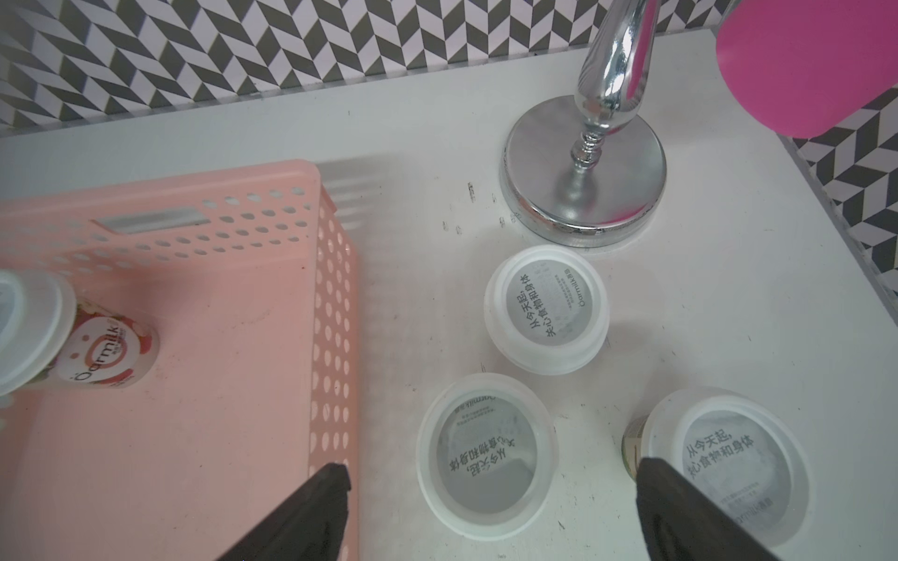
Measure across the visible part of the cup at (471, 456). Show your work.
Physical size ≈ 6.9 cm
Opposite edges: (416, 456), (557, 456)
Apparent size = 557 − 416 = 141 px
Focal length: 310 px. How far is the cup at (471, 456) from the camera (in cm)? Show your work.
Depth = focal length × physical size / apparent size = 310 × 6.9 / 141 = 15.2 cm
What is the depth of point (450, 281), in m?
0.265
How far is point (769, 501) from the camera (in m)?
0.147
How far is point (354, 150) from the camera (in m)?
0.323
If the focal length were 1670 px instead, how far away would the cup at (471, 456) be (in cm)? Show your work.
Depth = focal length × physical size / apparent size = 1670 × 6.9 / 141 = 81.7 cm
